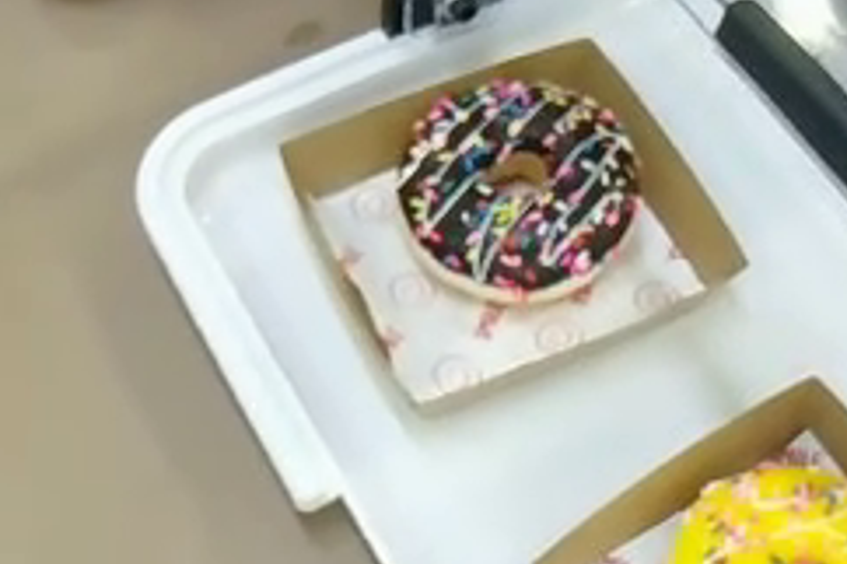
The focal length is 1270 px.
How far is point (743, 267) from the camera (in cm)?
47.0
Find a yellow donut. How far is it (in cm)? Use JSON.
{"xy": [771, 523], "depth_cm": 41.5}
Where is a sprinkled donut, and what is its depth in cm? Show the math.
Pixel: (516, 183)
Endpoints: (400, 192), (638, 192)
Span in the image = 638 − 400 = 238 px
Actual span ≈ 9.0 cm
Depth = focal length × actual span ÷ span in the image = 1270 × 9.0 ÷ 238 = 48.0 cm
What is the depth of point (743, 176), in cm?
52.9
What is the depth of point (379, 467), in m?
0.451
